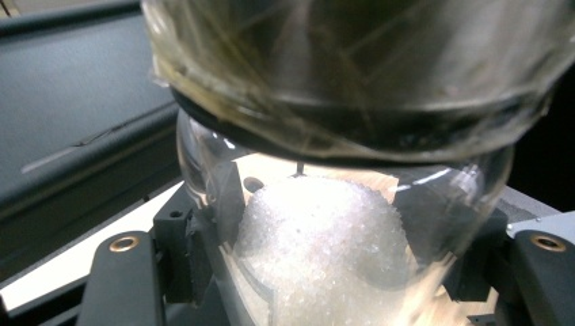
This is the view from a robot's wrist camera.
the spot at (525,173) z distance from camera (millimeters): 477
